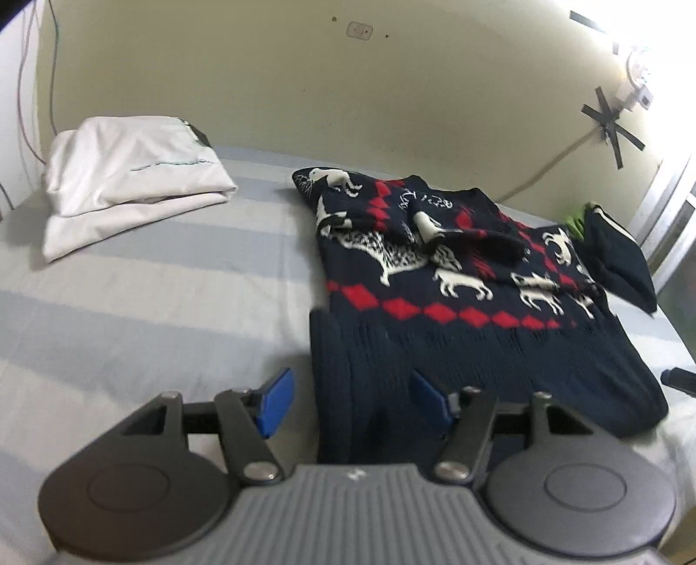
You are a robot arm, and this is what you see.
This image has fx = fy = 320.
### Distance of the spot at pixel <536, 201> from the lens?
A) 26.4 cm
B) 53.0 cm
B

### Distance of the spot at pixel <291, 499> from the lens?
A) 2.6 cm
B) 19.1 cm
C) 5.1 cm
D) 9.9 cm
C

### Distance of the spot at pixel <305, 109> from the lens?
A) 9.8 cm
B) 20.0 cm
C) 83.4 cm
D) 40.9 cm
D

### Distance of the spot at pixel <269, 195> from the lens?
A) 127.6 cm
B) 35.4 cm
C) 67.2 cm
B

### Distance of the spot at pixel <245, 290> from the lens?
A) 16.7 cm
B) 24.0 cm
B

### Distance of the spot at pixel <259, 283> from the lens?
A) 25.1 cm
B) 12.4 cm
A

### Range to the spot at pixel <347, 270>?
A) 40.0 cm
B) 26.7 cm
B

